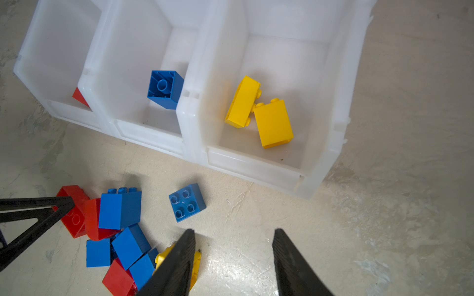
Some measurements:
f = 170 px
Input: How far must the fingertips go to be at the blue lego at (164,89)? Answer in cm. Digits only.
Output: 17.0
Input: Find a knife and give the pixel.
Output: not in this picture
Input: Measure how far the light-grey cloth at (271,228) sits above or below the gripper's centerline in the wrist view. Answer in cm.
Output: no light-grey cloth in this image
